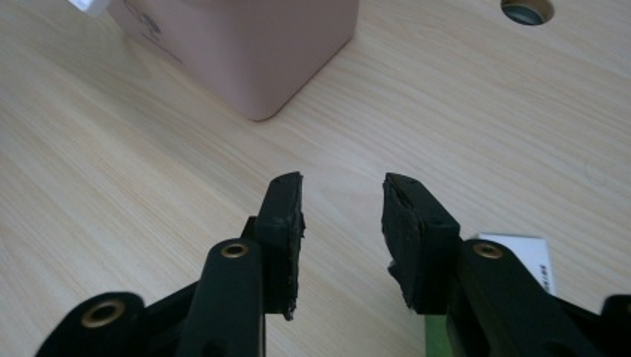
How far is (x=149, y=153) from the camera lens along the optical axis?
274 mm

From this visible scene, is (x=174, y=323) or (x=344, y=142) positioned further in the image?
(x=344, y=142)

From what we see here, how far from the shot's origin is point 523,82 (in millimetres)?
284

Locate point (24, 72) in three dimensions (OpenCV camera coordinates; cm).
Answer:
(-28.8, -10.5, 31.9)

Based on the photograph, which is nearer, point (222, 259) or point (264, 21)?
point (222, 259)

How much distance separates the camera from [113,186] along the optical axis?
26.3 centimetres

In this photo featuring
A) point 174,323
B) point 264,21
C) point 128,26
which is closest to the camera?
point 174,323

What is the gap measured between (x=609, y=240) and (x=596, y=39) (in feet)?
0.641

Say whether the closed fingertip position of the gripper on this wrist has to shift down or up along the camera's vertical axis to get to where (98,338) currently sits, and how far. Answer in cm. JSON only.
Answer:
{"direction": "down", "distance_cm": 1.8}

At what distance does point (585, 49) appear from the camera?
29.5cm

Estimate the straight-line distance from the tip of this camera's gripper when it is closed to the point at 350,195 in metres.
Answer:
0.139

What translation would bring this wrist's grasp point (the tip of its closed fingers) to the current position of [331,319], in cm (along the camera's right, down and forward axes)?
(0.2, 8.8, 10.4)

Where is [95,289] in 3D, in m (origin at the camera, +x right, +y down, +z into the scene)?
(-0.158, 0.080, 0.231)

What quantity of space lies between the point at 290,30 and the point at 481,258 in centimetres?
20.9

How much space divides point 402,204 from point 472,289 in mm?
29

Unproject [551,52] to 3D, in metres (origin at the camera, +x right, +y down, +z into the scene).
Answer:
(0.218, -0.116, 0.296)

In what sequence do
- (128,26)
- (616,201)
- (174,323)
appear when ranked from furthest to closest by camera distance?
(128,26) > (616,201) > (174,323)

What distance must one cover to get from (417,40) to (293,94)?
132 millimetres

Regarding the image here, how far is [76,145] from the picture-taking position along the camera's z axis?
0.281 m

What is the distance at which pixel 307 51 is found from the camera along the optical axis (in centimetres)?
26.1

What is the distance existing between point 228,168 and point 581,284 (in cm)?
26.7

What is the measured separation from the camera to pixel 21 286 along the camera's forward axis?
0.772 ft

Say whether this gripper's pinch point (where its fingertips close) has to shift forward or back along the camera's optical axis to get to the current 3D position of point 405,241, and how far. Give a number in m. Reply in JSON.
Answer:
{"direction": "back", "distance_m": 0.030}

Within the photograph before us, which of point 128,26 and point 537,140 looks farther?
point 128,26

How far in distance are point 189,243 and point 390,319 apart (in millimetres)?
153

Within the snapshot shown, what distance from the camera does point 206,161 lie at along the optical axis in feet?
0.878

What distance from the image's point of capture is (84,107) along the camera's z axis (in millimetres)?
297
